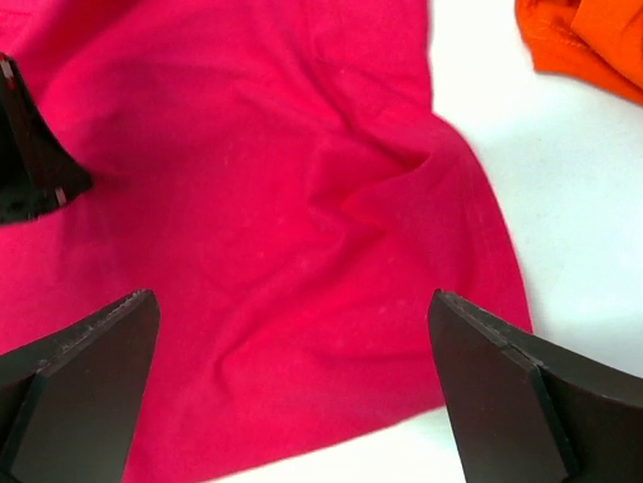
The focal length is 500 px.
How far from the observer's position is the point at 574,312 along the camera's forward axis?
28.9 cm

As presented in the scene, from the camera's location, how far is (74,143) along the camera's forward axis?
397 mm

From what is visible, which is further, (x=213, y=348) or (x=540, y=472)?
(x=213, y=348)

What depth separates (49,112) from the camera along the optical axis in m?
0.409

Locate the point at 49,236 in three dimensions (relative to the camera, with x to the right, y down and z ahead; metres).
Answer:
(-0.219, -0.004, 0.388)

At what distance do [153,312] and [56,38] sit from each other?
371 mm

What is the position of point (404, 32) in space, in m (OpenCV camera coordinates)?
(0.056, -0.142, 0.340)

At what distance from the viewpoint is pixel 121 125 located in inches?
15.22

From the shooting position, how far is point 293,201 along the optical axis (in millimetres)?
343

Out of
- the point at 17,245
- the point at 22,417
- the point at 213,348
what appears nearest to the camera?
the point at 22,417

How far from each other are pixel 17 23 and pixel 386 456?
47.4 centimetres

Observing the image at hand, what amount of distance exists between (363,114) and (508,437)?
0.272 metres

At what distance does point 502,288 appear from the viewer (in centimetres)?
30.1

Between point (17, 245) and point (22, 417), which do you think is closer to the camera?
point (22, 417)

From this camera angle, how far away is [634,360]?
27.8 cm

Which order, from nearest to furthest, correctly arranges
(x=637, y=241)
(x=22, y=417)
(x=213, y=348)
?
(x=22, y=417)
(x=637, y=241)
(x=213, y=348)

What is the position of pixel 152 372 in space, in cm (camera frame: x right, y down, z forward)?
(-11.9, 9.2, 34.8)

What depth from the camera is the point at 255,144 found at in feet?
1.166

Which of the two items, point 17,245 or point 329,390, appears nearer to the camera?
point 329,390

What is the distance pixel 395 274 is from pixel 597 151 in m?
0.137

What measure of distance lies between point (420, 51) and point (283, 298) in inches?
7.40

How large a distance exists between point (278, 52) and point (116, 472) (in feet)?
1.029

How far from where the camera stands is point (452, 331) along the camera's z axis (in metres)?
0.128
